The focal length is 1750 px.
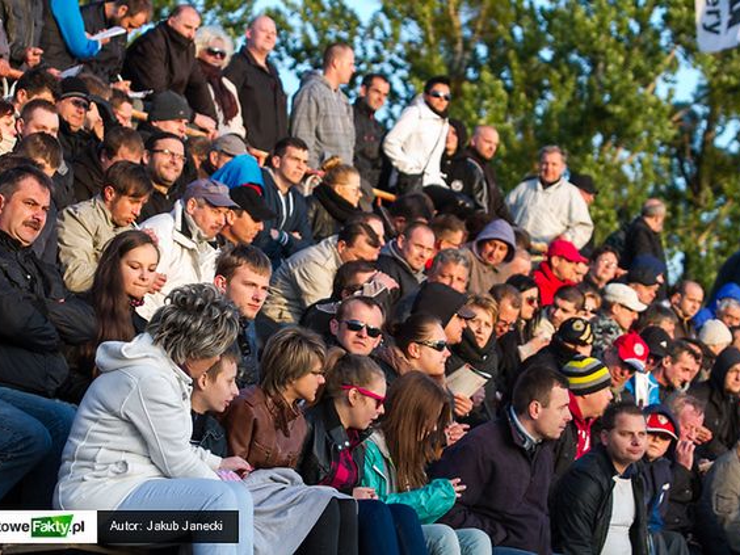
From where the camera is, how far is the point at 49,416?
6927 mm

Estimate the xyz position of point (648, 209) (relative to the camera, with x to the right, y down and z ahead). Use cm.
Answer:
(284, -70, 1787)

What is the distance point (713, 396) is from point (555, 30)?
1521cm

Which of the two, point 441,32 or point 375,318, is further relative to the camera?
point 441,32

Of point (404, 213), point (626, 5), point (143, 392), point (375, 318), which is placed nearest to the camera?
point (143, 392)

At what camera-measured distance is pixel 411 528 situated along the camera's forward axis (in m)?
7.04

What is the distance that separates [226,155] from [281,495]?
6509mm

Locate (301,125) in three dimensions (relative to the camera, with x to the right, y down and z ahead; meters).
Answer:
(-0.60, -1.33, 15.28)

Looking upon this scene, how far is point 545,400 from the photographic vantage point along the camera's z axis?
27.9 feet

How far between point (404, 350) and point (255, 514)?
306cm

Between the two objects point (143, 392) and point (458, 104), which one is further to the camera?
point (458, 104)

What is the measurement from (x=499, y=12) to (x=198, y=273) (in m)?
19.9

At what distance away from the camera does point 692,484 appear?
35.3 ft

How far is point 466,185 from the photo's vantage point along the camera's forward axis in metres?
16.3

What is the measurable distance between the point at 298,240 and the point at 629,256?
20.0ft

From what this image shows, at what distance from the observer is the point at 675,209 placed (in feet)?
101

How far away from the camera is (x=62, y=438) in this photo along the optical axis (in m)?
6.90

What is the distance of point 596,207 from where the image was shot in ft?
84.4

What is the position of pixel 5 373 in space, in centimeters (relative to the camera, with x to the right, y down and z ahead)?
(-151, 40, 723)

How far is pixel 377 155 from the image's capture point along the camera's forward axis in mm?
16361

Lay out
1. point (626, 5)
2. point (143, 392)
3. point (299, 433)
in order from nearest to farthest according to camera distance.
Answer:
point (143, 392) → point (299, 433) → point (626, 5)

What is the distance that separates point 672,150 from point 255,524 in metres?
25.7

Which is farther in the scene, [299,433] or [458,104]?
[458,104]
